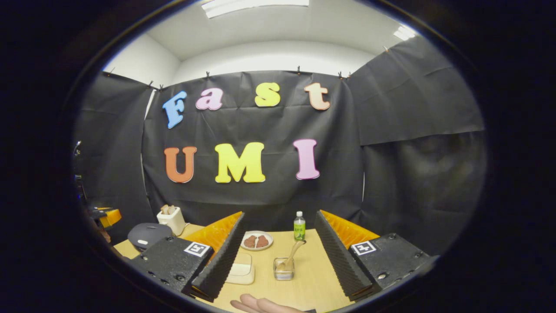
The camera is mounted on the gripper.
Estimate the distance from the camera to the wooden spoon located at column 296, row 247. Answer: 16.9 inches
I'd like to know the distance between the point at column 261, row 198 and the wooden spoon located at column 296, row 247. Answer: 20.3 inches
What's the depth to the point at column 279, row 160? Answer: 37.0 inches
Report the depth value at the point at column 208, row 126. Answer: 36.4 inches
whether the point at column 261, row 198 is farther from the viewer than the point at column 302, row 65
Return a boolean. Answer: false
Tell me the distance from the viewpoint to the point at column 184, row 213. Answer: 32.4 inches
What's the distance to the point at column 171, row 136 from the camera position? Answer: 33.8 inches
